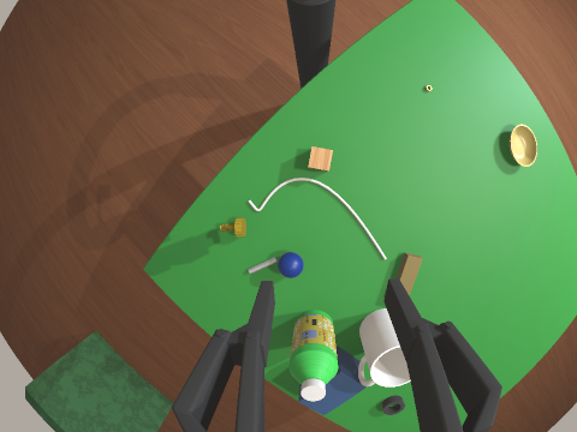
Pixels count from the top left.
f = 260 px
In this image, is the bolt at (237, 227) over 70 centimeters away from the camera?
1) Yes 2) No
2
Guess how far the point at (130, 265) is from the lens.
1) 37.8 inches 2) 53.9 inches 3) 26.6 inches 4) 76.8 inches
2
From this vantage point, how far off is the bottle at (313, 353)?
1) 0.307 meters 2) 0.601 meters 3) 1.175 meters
1
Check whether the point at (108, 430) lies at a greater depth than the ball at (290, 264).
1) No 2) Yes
2
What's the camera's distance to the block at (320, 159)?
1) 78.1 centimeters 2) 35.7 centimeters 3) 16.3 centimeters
2
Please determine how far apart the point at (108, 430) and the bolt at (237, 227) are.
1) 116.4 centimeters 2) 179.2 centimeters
2
